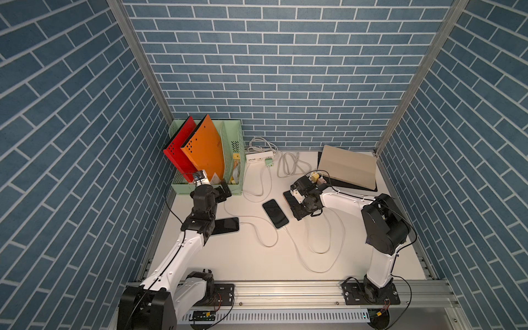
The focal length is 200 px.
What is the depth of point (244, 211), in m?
0.986
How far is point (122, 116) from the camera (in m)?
0.749
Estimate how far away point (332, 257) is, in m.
0.844
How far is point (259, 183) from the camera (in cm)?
108.4
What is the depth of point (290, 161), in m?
1.190
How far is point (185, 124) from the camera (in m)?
0.915
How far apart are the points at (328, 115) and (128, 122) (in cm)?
90.5
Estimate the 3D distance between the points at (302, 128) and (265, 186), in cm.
38.7
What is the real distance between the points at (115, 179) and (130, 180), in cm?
7.1
